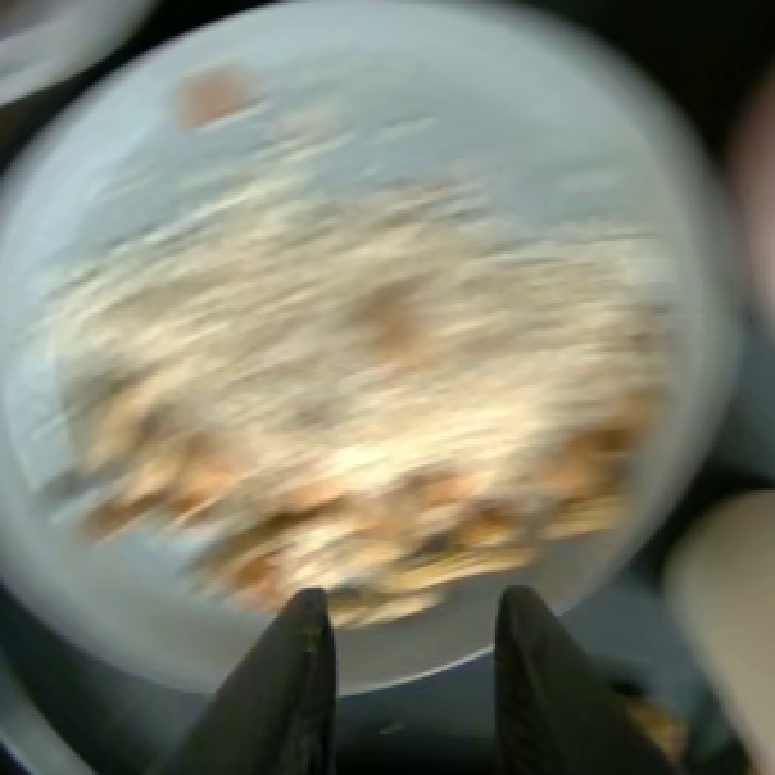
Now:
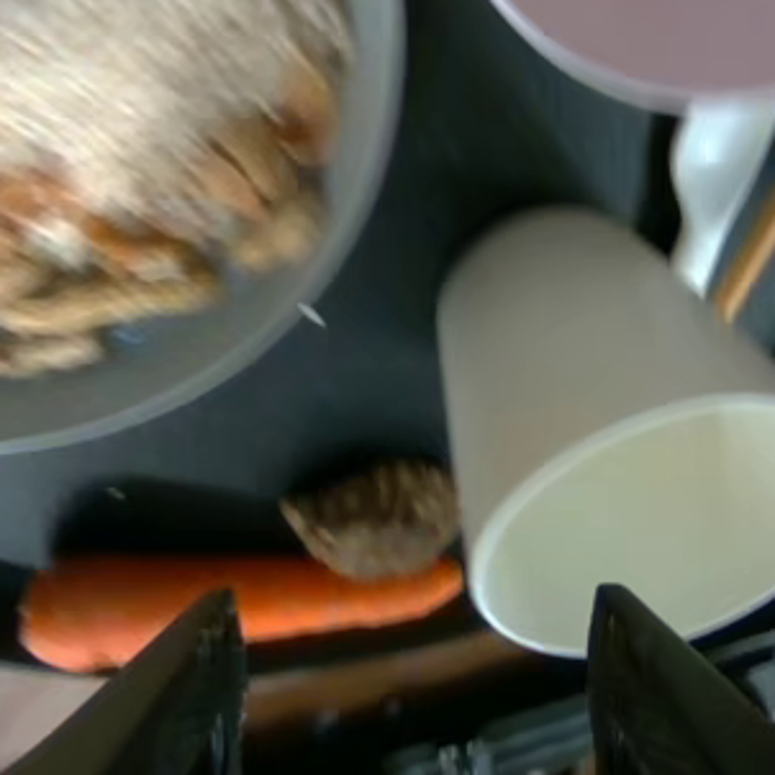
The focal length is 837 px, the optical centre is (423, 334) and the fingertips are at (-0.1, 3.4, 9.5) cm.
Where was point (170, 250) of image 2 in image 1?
[506, 527]
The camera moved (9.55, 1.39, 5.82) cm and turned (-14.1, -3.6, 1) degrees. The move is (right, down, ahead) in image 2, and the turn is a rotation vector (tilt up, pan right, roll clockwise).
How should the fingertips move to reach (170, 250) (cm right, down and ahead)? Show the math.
Same point in image 1: (506, 527)
Lens distortion: small
With the camera's turn undone = (506, 527) rotated by (14.1, 3.6, -1) degrees = (558, 316)
Parallax in x = 558 − 170 = 388 px
Pixels from centre = 558 − 423 = 135 px
Depth = (focal length × move right − pixels from centre × move ahead) ÷ parallax = (837 × 9.55 − 135 × 5.82) ÷ 388 = (7993.35 − 785.7) ÷ 388 = 7207.65 ÷ 388 = 18.6 cm
Right of the camera = (x − centre x) × depth ÷ focal length = (170 − 423) × 18.6 ÷ 837 = -5.6 cm
Down from the camera = (y − centre y) × depth ÷ focal length = (250 − 334) × 18.6 ÷ 837 = -1.9 cm
From the fingertips = (right, down, depth) − fingertips = (-5.6, -1.9, 18.6) − (-0.1, 3.4, 9.5) = (-5.5, -5.3, 9.1) cm
Between the fingers? no
